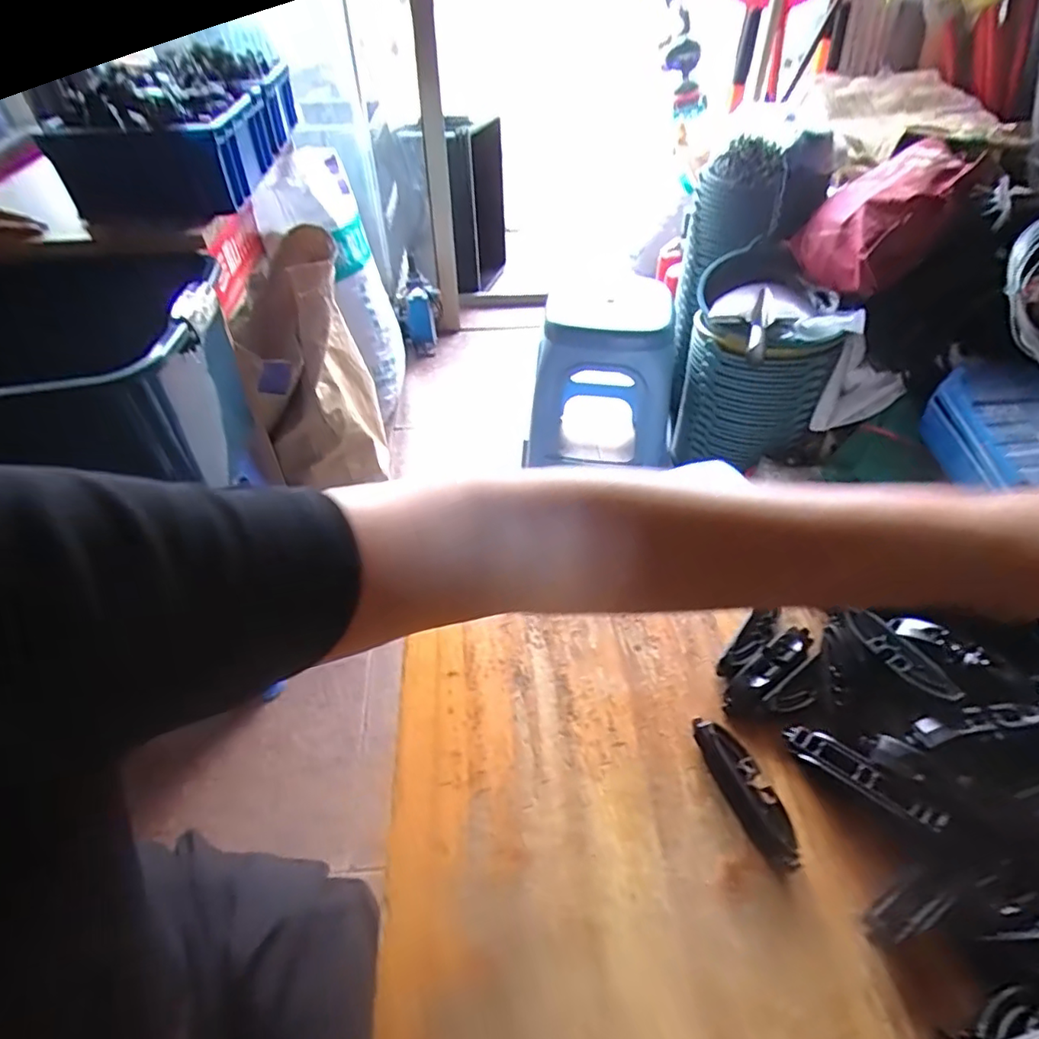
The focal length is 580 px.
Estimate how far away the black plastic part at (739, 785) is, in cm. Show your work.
Edges: (698, 718), (792, 870)
True size ≈ 9.6 cm
Size in the image = √((792 - 698)² + (870 - 718)²) = 179 px
Distance from the camera = focal length · true size / size in the image = 580 · 9.6 / 179 = 31.1 cm
